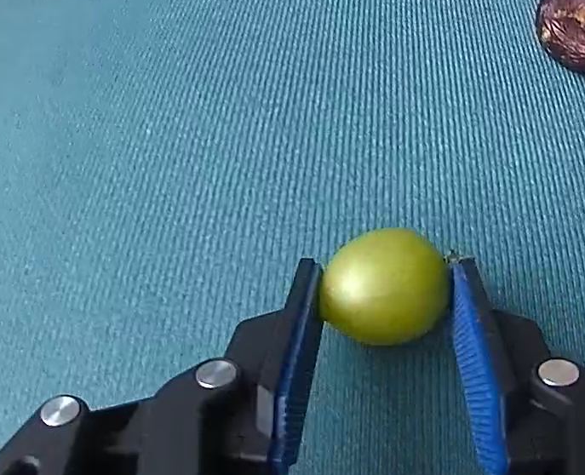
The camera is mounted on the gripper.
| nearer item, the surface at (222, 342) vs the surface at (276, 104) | the surface at (222, 342) |
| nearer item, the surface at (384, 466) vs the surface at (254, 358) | the surface at (254, 358) |
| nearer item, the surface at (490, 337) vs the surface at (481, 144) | the surface at (490, 337) |
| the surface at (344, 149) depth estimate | 170 mm |
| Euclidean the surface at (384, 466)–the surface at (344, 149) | 100 mm |
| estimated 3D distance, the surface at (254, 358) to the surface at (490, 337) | 41 mm |
